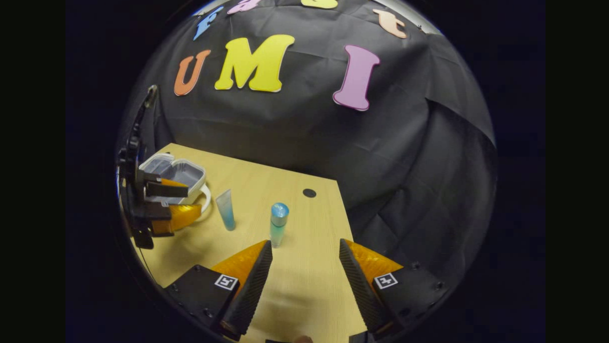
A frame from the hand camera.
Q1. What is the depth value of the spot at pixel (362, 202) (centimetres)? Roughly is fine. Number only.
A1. 94

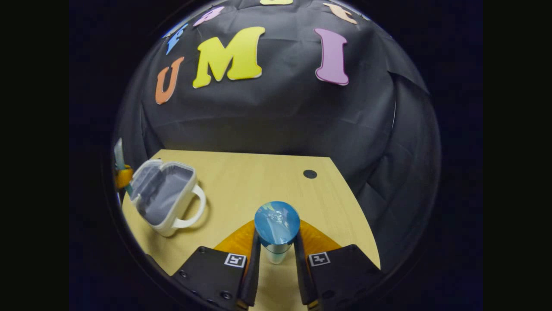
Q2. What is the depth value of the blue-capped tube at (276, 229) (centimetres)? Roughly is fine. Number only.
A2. 10

